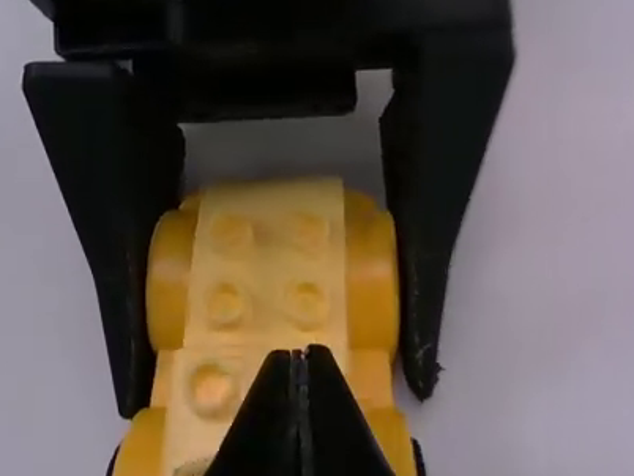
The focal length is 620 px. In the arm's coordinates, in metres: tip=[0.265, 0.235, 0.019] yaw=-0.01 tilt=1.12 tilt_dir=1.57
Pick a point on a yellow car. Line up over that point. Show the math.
Yellow car: at (265, 292)
Spot straight below the gripper: (305, 466)
Gap right in the picture ≈ -0.007 m
Gap up in the picture ≈ 0.024 m
Picture right, in the arm's axes = (cos(yaw), sin(yaw)) = (cos(-0.01), sin(-0.01)) = (1.000, -0.010)
Picture up, in the arm's axes = (-sin(yaw), cos(yaw)) = (0.010, 1.000)
Move = gap right * picture right + gap up * picture up = -0.007 * (1.000, -0.010) + 0.024 * (0.010, 1.000) = (-0.007, 0.024) m
Target = tip + move = (0.265, 0.235) + (-0.007, 0.024) = (0.258, 0.259) m
Length of the move = sqrt((-0.007)^2 + 0.024^2) = 0.025 m
Lined up to begin with (within 0.02 m)? 0.025 >= 0.02, so no
